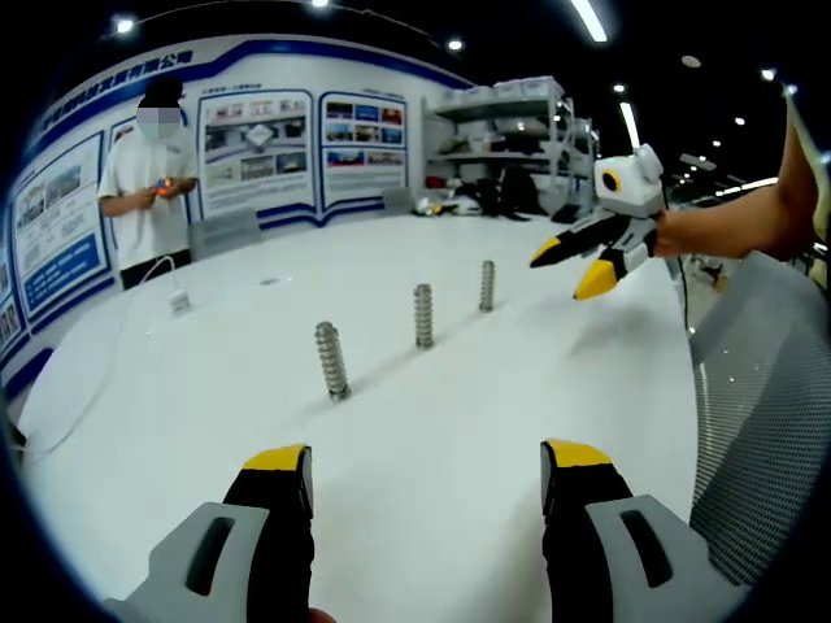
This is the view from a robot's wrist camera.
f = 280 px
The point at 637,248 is 106 mm above the tabletop.
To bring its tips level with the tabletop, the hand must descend 35 mm.
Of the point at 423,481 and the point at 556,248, the point at 556,248 is higher.
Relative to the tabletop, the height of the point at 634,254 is 99 mm.
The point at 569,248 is 82 mm above the tabletop.
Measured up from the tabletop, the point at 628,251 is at 101 mm.
